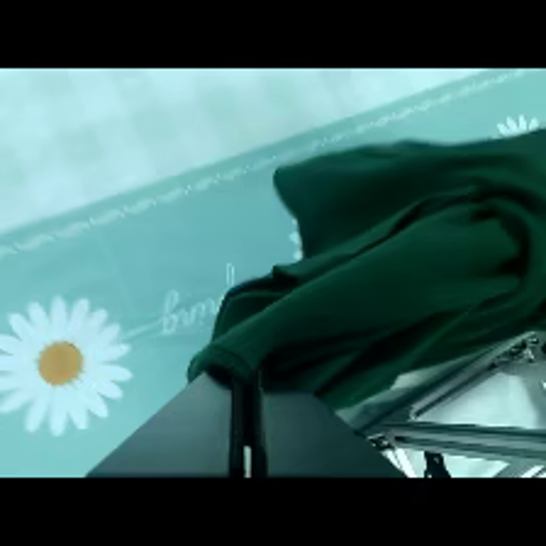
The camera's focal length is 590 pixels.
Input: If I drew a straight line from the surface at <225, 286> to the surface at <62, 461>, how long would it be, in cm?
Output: 21.4 cm.
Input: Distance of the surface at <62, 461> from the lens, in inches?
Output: 19.5 in.
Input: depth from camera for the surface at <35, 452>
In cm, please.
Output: 49.0 cm.
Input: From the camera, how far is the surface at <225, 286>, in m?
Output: 0.572 m.
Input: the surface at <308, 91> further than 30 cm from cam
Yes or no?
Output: Yes.
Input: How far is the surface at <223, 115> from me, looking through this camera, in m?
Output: 0.619 m.
